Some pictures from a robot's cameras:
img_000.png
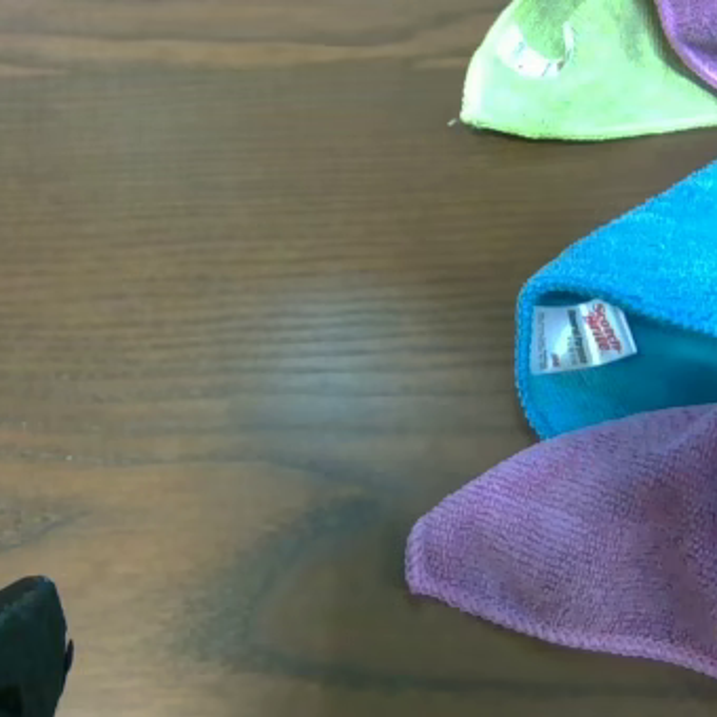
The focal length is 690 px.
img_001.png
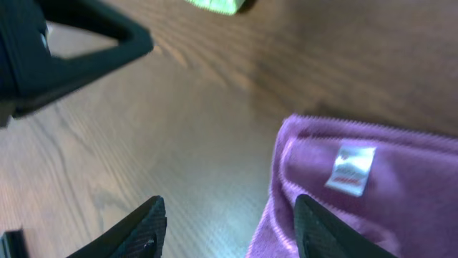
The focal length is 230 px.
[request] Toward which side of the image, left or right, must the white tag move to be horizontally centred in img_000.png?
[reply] Left
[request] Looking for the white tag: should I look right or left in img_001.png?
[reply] Right
